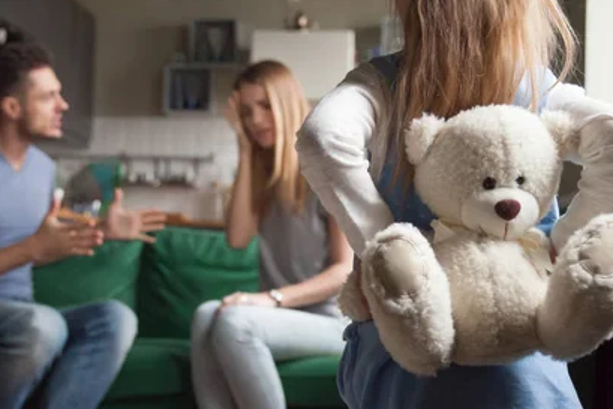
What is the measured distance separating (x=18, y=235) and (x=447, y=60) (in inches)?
69.1

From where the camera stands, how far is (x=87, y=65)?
227 inches

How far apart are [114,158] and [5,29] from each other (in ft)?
5.19

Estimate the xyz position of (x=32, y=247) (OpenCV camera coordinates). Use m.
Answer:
(-0.65, 0.10, 2.20)

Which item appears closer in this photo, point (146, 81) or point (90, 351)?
point (90, 351)

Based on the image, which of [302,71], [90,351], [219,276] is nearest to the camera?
[90,351]

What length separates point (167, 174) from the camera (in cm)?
584

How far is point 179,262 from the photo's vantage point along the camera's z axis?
2.91 meters

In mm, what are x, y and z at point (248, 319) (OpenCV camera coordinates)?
(-138, 273, 2200)

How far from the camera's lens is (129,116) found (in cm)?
594

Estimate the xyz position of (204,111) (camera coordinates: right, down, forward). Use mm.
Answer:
(-633, -577, 5798)

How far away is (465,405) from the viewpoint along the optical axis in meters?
0.86

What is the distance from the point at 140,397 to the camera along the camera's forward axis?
7.72 ft

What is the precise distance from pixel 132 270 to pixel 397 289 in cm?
224

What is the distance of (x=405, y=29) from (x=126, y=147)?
5.11 m

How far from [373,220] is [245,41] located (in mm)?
5112

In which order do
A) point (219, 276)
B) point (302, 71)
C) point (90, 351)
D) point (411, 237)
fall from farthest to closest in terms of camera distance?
point (302, 71) > point (219, 276) > point (90, 351) > point (411, 237)

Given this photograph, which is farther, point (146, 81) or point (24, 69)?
point (146, 81)

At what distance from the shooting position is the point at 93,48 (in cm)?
593

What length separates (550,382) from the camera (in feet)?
2.89

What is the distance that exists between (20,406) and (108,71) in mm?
4028

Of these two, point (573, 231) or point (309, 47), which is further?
point (309, 47)

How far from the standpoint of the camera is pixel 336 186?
0.89 metres
